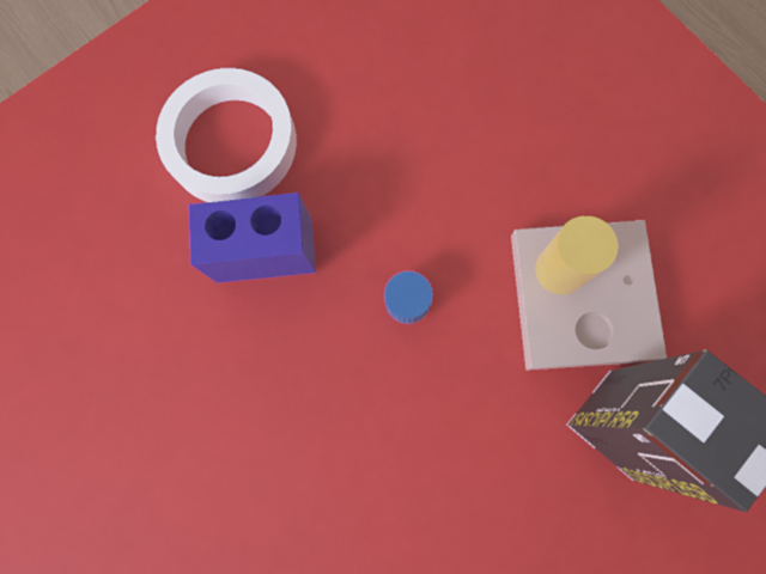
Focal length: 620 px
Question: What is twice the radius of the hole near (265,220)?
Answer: about 2 centimeters

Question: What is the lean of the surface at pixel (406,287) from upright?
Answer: about 90 degrees

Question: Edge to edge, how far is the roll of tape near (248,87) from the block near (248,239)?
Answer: about 2 centimeters

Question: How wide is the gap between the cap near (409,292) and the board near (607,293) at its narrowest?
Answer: about 6 centimeters

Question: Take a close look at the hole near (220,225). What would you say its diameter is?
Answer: about 2 centimeters

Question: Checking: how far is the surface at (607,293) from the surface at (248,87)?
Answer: about 31 centimeters

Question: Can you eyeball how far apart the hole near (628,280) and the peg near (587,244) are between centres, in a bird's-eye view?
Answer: about 5 centimeters

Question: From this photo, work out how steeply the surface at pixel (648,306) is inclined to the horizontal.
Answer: about 0 degrees

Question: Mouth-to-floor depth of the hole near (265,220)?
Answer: about 2 centimeters

